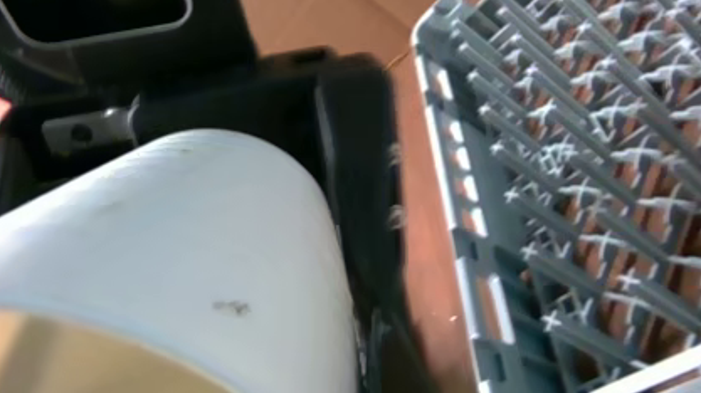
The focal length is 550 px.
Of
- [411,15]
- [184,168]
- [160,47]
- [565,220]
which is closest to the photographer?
[184,168]

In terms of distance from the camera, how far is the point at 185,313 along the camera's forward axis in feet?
0.220

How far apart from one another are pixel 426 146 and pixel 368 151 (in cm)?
55.9

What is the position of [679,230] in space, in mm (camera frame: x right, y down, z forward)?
(228, 23, 378)

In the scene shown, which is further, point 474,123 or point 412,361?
point 474,123

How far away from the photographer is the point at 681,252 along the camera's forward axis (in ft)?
1.221

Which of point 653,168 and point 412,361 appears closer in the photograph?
point 412,361

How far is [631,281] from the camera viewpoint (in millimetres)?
367

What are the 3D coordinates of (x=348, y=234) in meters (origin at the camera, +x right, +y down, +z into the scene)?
(0.000, 0.008, 0.121)

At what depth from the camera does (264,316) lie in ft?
0.246

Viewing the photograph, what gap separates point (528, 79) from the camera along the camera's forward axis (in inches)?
21.12

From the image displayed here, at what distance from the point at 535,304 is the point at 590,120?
174 millimetres

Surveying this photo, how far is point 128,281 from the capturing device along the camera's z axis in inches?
2.66

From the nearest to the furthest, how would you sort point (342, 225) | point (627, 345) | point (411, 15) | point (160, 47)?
point (342, 225)
point (160, 47)
point (627, 345)
point (411, 15)

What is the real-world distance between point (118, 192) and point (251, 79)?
68 millimetres

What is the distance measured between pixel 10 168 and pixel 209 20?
0.066 meters

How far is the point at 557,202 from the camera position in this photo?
47.2cm

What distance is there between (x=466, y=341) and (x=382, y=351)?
0.446 meters

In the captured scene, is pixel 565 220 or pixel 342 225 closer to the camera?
pixel 342 225

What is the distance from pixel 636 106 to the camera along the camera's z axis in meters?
0.437

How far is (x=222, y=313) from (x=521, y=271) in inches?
15.94

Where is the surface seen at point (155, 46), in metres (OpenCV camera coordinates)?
(-0.054, -0.041, 0.147)

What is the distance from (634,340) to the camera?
37.2 centimetres
